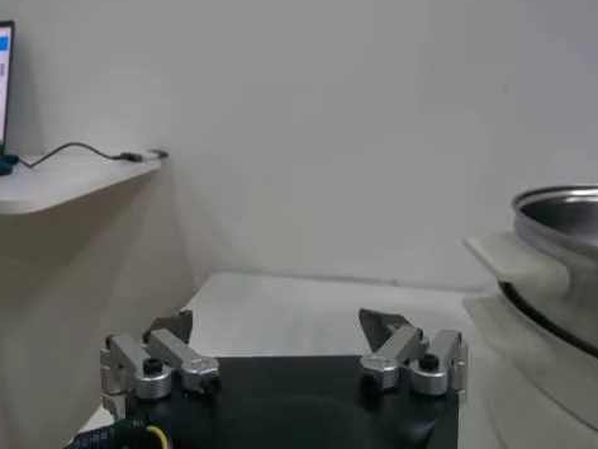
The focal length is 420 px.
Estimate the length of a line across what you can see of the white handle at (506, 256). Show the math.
True size ≈ 8.0 cm
Edges: (475, 237), (563, 292)
Size in pixels = √((563 - 475)² + (292 - 237)²) = 104 px
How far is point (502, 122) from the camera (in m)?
0.611
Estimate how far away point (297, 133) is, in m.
0.695
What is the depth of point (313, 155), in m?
0.696
